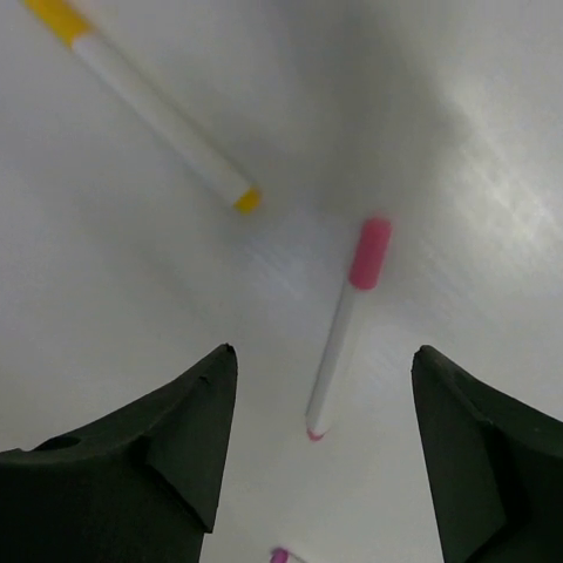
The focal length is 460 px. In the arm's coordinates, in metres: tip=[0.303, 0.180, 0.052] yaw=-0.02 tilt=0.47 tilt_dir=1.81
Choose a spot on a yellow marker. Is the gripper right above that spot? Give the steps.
Yellow marker: at (70, 26)
Going straight down, the gripper lands at: (345, 276)
Offset right in the image ≈ -0.107 m
Offset up in the image ≈ 0.102 m
Image right, in the arm's axes = (cos(yaw), sin(yaw)) = (cos(-0.02), sin(-0.02)) = (1.000, -0.020)
Image up, in the arm's axes = (-sin(yaw), cos(yaw)) = (0.020, 1.000)
Move = offset right × image right + offset up × image up = -0.107 × (1.000, -0.020) + 0.102 × (0.020, 1.000) = (-0.105, 0.104) m
Goal = tip + move = (0.303, 0.180) + (-0.105, 0.104) = (0.198, 0.284) m
Distance to move = √((-0.105)² + 0.104²) = 0.148 m
Lined up (within 0.02 m)? 0.148 ≥ 0.02, so no
